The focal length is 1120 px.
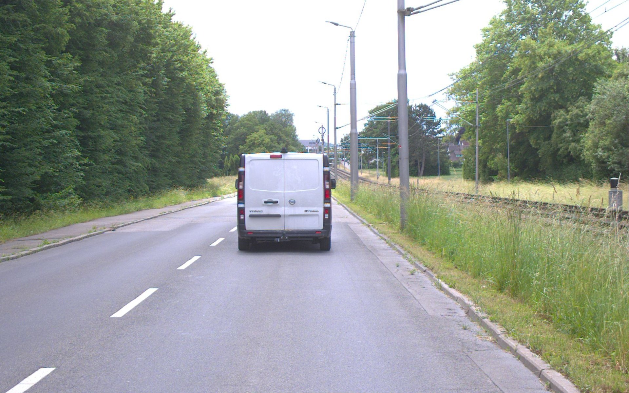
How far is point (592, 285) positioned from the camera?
10399 millimetres

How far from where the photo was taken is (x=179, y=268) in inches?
703

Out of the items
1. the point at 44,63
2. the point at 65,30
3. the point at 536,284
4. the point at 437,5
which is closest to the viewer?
the point at 536,284

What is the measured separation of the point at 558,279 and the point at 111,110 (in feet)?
133

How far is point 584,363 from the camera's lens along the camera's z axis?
27.4ft

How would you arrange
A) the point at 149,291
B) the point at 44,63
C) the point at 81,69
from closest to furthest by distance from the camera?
the point at 149,291
the point at 44,63
the point at 81,69

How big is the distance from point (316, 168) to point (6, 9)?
1902 cm

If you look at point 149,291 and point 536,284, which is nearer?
point 536,284

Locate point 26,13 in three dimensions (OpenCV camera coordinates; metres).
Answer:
(-8.95, -5.56, 35.11)

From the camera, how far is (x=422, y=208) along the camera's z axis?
24828mm

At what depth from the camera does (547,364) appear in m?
8.76

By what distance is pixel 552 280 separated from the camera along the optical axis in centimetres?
1163

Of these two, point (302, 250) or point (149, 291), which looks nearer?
point (149, 291)

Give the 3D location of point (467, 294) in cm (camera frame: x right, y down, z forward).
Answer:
(190, 124, 1376)

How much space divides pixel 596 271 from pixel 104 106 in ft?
138

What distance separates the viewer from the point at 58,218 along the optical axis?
35.0 m

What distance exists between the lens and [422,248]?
21585 millimetres

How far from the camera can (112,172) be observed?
53585 mm

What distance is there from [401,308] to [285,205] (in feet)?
27.5

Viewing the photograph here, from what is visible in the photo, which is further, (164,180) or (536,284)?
(164,180)

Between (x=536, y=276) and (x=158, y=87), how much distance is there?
178 ft

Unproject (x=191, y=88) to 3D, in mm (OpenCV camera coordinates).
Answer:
(-8283, -7116, 77068)

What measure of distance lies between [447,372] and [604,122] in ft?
241
